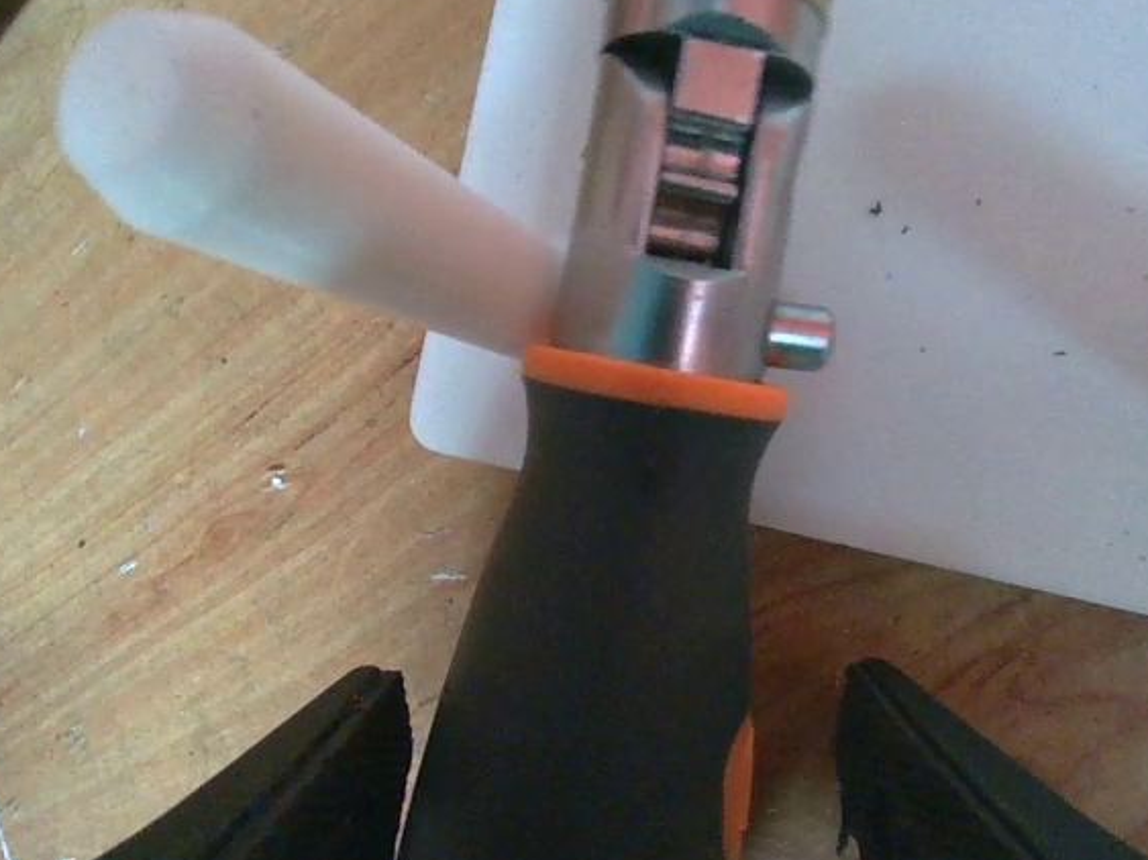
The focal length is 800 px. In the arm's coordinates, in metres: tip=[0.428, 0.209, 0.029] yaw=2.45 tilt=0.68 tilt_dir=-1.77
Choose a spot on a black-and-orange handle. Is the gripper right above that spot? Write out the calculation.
Black-and-orange handle: at (604, 618)
Going straight down, the gripper lands at: (624, 703)
Offset right in the picture ≈ 0.008 m, ignoring height (the point only appears left of the landing spot because of the viewpoint)
Offset up in the picture ≈ 0.013 m
Picture right, in the arm's axes = (cos(yaw), sin(yaw)) = (cos(2.45), sin(2.45)) = (-0.770, 0.638)
Picture up, in the arm's axes = (-sin(yaw), cos(yaw)) = (-0.638, -0.770)
Move = offset right · picture right + offset up · picture up = 0.008 · (-0.770, 0.638) + 0.013 · (-0.638, -0.770) = (-0.014, -0.005) m
Goal = tip + move = (0.428, 0.209) + (-0.014, -0.005) = (0.414, 0.204) m
Distance to move = √((-0.014)² + (-0.005)²) = 0.015 m
Lined up (within 0.02 m)? 0.015 < 0.02, so yes
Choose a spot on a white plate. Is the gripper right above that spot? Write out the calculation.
White plate: at (1032, 312)
Going straight down, the gripper lands at: (624, 703)
Offset right in the picture ≈ 0.047 m
Offset up in the picture ≈ 0.042 m
Picture right, in the arm's axes = (cos(yaw), sin(yaw)) = (cos(2.45), sin(2.45)) = (-0.770, 0.638)
Picture up, in the arm's axes = (-sin(yaw), cos(yaw)) = (-0.638, -0.770)
Move = offset right · picture right + offset up · picture up = 0.047 · (-0.770, 0.638) + 0.042 · (-0.638, -0.770) = (-0.063, -0.002) m
Goal = tip + move = (0.428, 0.209) + (-0.063, -0.002) = (0.365, 0.207) m
Distance to move = √((-0.063)² + (-0.002)²) = 0.063 m
Lined up (within 0.02 m)? 0.063 ≥ 0.02, so no
